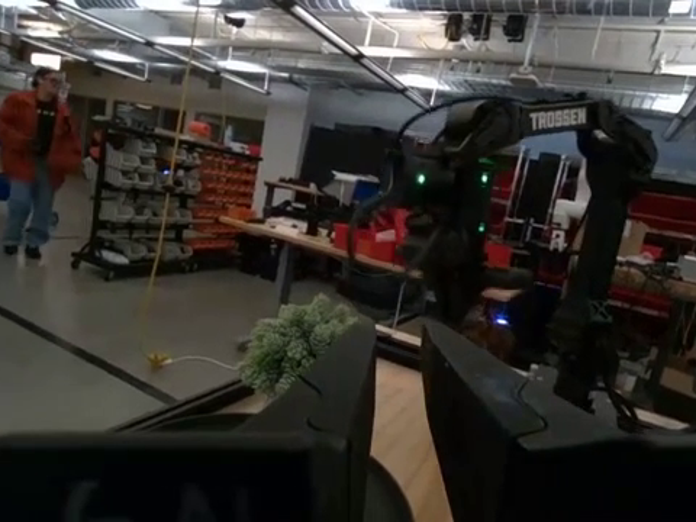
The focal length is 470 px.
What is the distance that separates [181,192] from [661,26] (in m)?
4.385

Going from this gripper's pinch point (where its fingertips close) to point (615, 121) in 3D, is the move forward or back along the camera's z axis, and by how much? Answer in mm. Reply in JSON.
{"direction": "forward", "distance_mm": 488}

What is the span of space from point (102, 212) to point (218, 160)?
47.87 inches

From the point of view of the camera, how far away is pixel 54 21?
509.6cm

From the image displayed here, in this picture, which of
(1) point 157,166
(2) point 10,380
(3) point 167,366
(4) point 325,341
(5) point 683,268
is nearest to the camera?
(4) point 325,341

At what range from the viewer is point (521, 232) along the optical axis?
3.975m

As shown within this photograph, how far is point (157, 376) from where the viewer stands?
2.616 m

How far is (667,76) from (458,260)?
4403 millimetres

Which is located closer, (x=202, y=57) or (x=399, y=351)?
(x=399, y=351)

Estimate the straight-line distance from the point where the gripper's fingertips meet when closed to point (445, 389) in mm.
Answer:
24

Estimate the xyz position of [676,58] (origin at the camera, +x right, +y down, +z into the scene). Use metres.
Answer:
(2.519, -1.551, 3.494)

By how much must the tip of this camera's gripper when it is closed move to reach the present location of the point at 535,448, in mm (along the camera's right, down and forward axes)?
(9, 3, -54)

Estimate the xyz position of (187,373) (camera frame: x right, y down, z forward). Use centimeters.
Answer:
(-92.1, 64.8, 272.3)

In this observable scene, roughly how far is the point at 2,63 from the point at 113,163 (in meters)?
2.055

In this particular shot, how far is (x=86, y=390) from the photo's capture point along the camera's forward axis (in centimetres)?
234.4

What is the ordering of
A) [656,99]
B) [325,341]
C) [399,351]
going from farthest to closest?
1. [656,99]
2. [399,351]
3. [325,341]

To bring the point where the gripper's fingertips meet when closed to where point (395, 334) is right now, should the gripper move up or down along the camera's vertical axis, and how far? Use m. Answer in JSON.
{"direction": "down", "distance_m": 0.132}

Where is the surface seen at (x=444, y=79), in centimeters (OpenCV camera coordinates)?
(98.1, -184.4, 473.4)

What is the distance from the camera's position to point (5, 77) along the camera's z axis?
5.035 m

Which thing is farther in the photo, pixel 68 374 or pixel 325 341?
pixel 68 374

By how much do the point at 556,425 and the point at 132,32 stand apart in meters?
5.954

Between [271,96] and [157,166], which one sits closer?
[157,166]

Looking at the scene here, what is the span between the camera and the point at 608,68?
3.779 m

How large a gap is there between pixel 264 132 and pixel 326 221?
7.249 ft

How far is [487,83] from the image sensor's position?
14.885 feet

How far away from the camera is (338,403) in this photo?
6.6cm

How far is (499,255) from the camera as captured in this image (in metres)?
2.462
